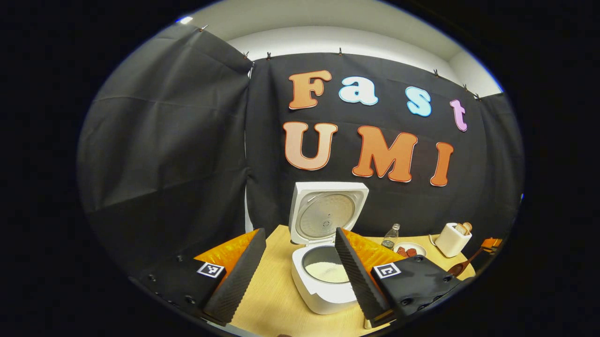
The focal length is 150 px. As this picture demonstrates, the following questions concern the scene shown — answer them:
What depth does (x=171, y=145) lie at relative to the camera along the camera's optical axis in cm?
44.6

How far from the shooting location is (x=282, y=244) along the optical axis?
2.124ft

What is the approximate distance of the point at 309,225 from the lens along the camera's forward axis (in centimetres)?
41.1

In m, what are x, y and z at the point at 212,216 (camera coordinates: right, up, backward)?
(-0.476, -0.280, -0.682)

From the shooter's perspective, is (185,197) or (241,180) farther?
(241,180)

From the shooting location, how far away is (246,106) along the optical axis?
91.2 centimetres

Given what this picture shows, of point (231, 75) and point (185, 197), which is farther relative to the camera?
point (231, 75)

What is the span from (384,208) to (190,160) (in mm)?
1047

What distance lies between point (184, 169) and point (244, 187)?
0.483 meters

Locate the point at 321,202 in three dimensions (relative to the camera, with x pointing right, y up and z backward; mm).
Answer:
(59, -97, -387)

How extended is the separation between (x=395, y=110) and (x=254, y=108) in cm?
89.2

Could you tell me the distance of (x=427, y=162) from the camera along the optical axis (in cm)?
62.9

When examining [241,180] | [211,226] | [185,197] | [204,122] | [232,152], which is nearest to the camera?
[185,197]

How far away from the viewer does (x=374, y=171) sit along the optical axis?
2.406 feet

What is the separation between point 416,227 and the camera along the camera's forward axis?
26.48 inches

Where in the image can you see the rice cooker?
[324, 280]

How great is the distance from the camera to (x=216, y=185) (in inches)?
28.37

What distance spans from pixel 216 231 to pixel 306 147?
763 millimetres
